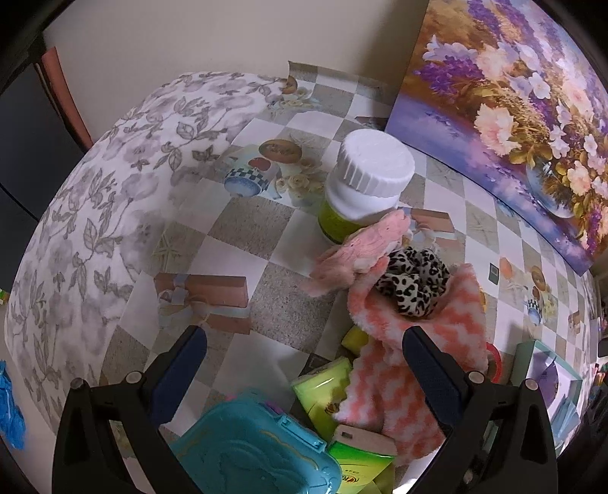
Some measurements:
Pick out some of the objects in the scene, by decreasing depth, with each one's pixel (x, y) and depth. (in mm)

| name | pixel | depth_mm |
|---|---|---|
| green box | [320, 392] | 148 |
| leopard print scrunchie | [416, 279] | 141 |
| pink striped cloth | [384, 396] | 134 |
| white plastic bottle | [370, 173] | 124 |

